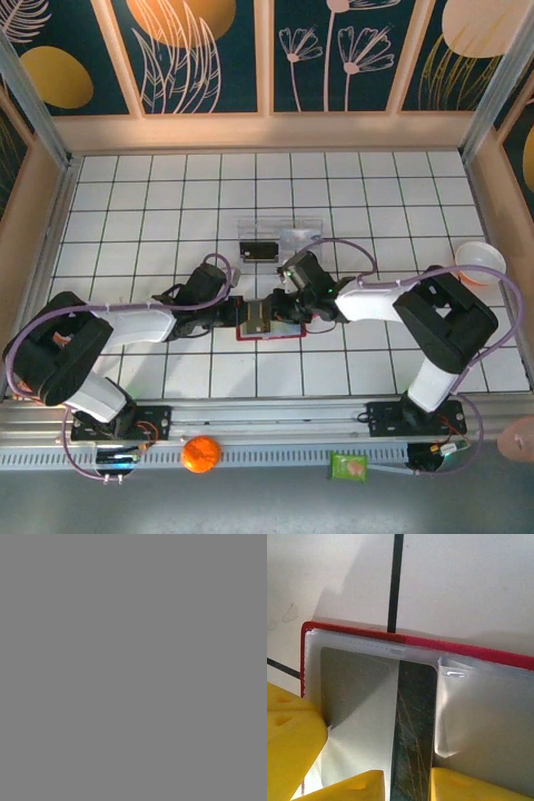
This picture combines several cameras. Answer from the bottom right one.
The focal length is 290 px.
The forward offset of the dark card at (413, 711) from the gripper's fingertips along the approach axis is 0.011 meters.
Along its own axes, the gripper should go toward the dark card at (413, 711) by 0.003 meters to the right and 0.021 meters up.
